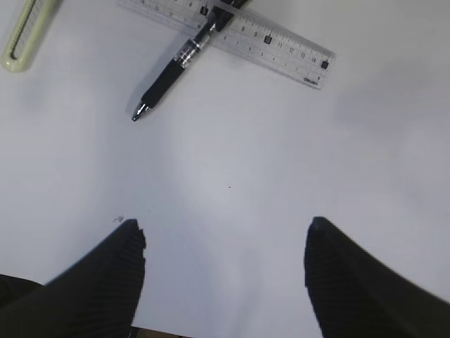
How far does the arm still need to advance before the fingertips are even with the pen at pixel [219, 17] in inches? Answer in JSON.

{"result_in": 6.3}

How far does the arm still need to advance before the fingertips are even with the ruler at pixel [255, 39] in inches? Answer in JSON.

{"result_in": 6.6}

You're looking through the wrist camera. How would you move to aim straight at the ruler at pixel [255, 39] in inches? Answer in JSON. Count left and up as positive.

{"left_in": -1.1, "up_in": 1.8}

As viewed from the wrist camera, by how much is the pen at pixel [219, 17] above or below the gripper's line in inches? Answer in JSON. Count up as positive.

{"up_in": 2.4}

